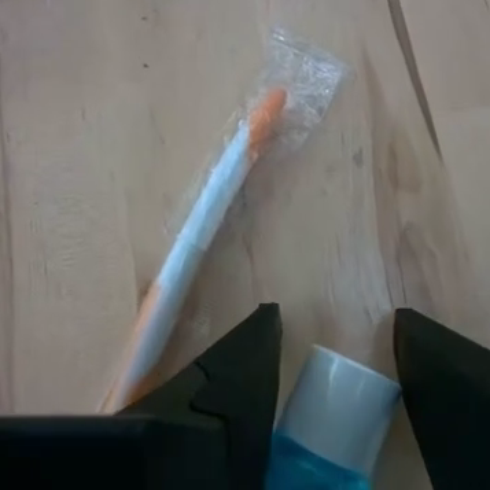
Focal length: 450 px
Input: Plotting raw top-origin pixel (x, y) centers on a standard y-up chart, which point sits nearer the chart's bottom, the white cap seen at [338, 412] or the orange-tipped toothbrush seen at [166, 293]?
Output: the orange-tipped toothbrush
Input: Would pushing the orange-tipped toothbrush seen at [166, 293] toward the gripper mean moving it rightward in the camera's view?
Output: yes
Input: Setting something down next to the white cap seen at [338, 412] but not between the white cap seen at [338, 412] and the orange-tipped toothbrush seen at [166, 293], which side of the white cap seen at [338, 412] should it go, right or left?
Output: right
